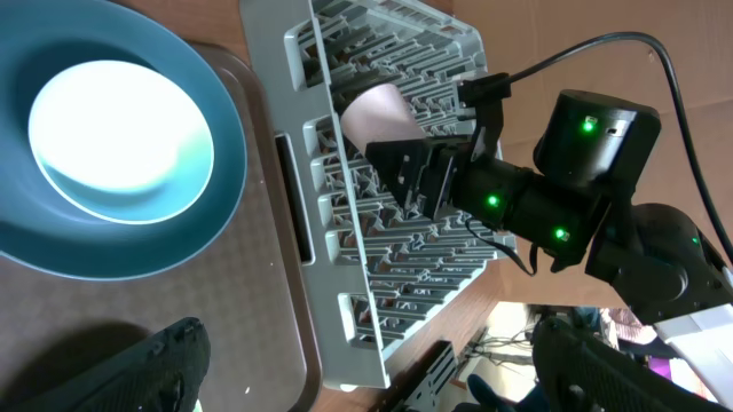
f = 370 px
From where the picture was taken, the spot at pixel x=701, y=220 is about 693 mm away.
The spot at pixel x=491, y=274 and the spot at pixel x=528, y=18 are 592 mm apart.
Measured from the camera, the spot at pixel x=528, y=18 is 797 mm away.
The nearer to the camera, of the spot at pixel x=646, y=304 and the spot at pixel x=247, y=253, is the spot at pixel x=646, y=304.
Seen from the camera, the spot at pixel x=559, y=213 lies at a depth of 280 mm.
